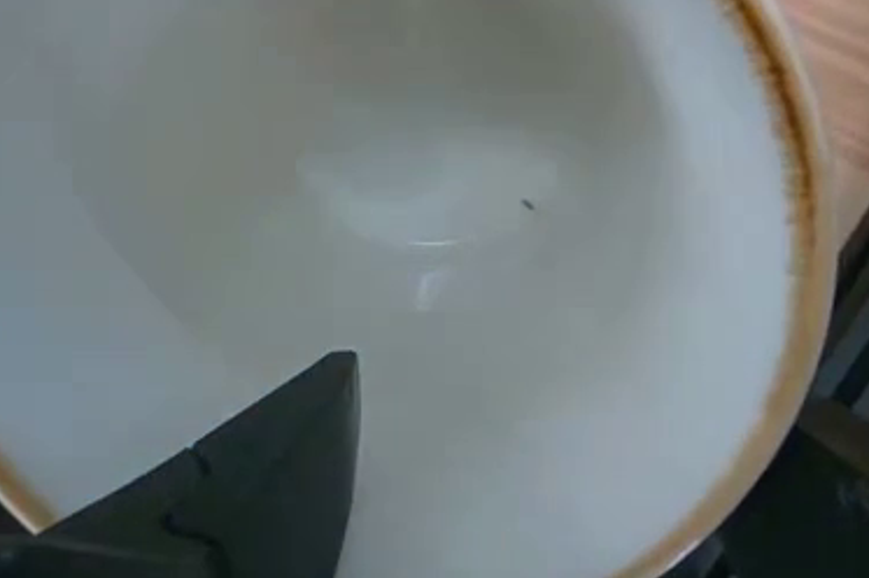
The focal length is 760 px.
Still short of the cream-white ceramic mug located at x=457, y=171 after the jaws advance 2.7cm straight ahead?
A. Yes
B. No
A.

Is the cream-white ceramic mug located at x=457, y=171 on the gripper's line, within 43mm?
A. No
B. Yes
B.

